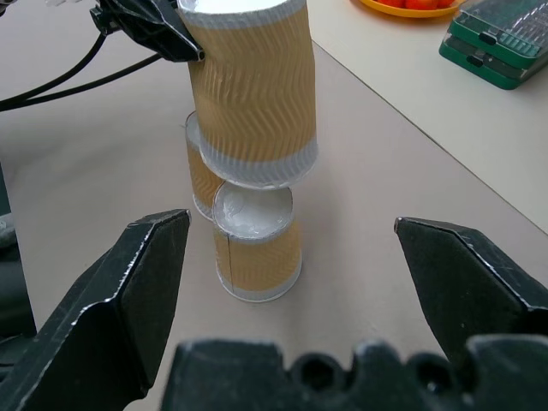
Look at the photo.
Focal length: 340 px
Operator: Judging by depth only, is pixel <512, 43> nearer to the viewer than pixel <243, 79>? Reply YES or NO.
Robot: NO
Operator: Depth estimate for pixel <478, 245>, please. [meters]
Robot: The distance from the camera to pixel <478, 245> is 0.071 m.
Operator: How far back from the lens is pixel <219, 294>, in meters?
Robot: The distance from the camera to pixel <219, 294> comes out to 0.258 m.
